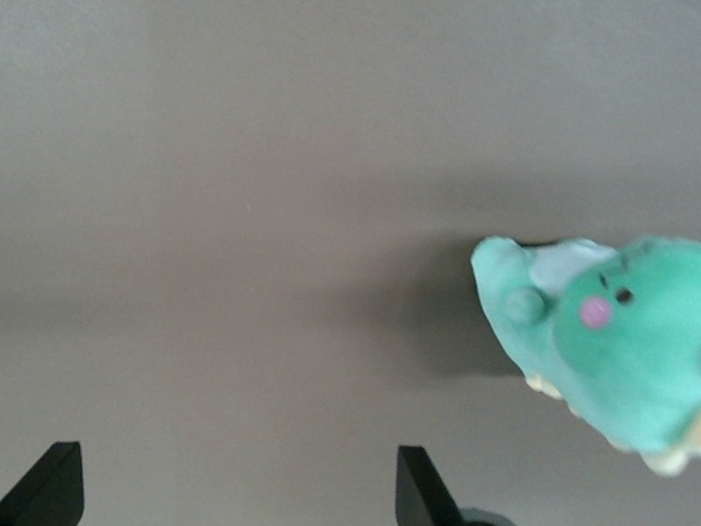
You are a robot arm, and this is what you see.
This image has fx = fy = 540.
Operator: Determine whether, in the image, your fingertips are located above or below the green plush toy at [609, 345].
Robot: Below.
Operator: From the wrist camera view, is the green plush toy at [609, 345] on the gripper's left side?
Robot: No.
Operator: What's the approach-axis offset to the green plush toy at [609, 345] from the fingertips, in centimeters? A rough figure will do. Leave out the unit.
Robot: 13
